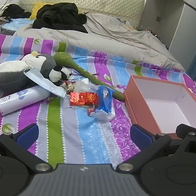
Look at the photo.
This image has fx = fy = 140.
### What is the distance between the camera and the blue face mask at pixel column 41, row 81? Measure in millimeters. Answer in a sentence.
In camera coordinates, the blue face mask at pixel column 41, row 81 has a depth of 515 millimeters.

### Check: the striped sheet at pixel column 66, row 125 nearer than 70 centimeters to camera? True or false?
true

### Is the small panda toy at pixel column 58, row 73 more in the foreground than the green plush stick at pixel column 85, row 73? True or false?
true

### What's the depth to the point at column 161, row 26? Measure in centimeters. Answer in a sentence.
The point at column 161, row 26 sits 206.9 centimeters from the camera.

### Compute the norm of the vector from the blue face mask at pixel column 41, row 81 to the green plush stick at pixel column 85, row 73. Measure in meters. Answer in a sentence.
Going straight from the blue face mask at pixel column 41, row 81 to the green plush stick at pixel column 85, row 73 covers 0.241 meters.

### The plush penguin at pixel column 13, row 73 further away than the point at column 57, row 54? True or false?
false

